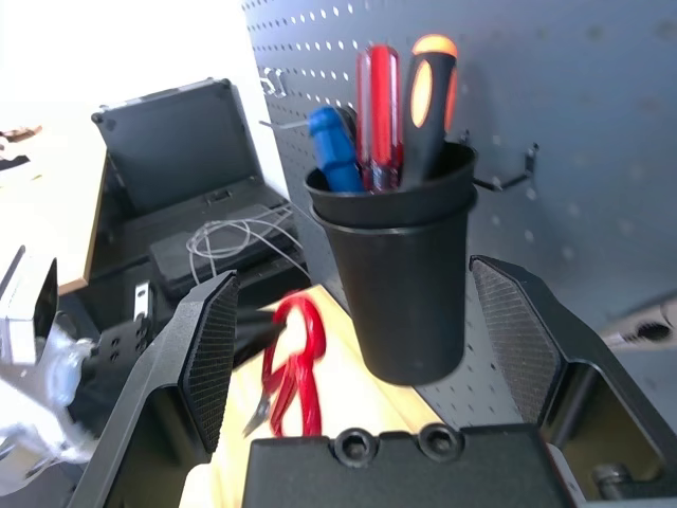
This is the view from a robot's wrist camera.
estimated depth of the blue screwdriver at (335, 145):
0.238 m
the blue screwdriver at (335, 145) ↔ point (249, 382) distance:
0.419 m
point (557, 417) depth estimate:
0.086 m
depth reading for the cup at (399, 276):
0.223 m
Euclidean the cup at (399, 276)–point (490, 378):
0.171 m
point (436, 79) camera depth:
0.222 m
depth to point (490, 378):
0.336 m
